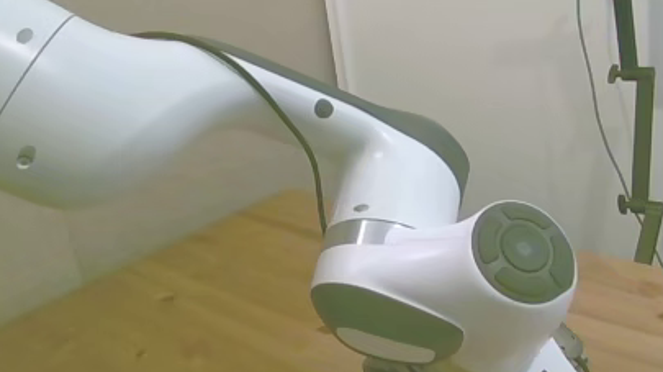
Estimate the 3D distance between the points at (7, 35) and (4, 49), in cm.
0.9
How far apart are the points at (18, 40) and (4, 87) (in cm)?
2.6
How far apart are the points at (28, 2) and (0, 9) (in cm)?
1.7
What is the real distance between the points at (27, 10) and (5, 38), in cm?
2.3
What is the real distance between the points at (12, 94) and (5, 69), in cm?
1.3
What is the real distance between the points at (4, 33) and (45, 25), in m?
0.02
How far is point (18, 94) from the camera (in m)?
0.34
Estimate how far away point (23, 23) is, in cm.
33.8
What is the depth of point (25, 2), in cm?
34.9
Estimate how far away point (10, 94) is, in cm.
32.6
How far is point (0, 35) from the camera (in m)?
0.33
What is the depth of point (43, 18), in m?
0.35
